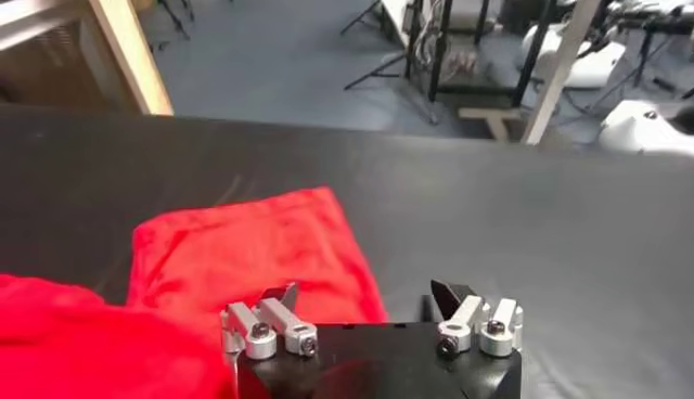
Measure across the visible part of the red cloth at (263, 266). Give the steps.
True span ≈ 14.7 cm
Endpoints: (130, 286), (360, 253)
Span in pixels = √((360 - 130)² + (286 - 253)²) = 232 px
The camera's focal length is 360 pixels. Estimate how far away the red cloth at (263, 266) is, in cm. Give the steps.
Depth = focal length × true span / span in pixels = 360 × 14.7 / 232 = 22.8 cm
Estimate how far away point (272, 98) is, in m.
2.12
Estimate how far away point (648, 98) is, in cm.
213.4
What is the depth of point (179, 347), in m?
0.19
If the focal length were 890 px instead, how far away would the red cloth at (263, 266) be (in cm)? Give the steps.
Depth = focal length × true span / span in pixels = 890 × 14.7 / 232 = 56.4 cm
